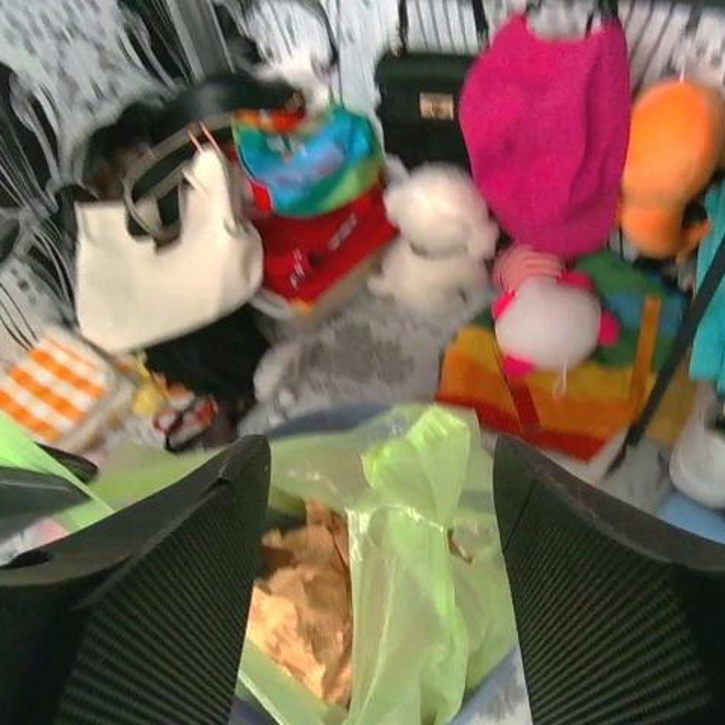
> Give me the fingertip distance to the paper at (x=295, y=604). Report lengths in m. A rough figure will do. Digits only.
0.26
